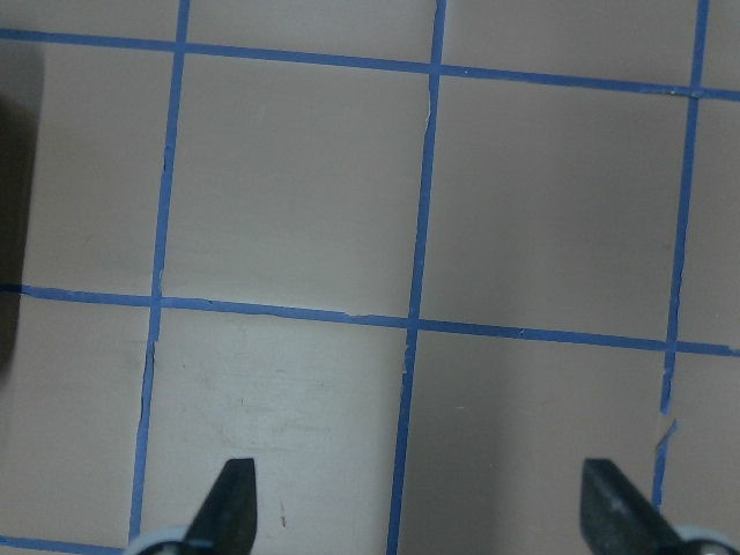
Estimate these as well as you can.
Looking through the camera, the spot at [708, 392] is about 19.6 in away.
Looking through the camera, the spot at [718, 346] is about 19.6 in away.
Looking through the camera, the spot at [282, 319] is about 19.6 in away.
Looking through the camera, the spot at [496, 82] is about 19.7 in away.
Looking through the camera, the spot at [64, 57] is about 19.7 in away.
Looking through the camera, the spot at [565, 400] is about 19.6 in away.
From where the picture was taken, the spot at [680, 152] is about 19.6 in away.
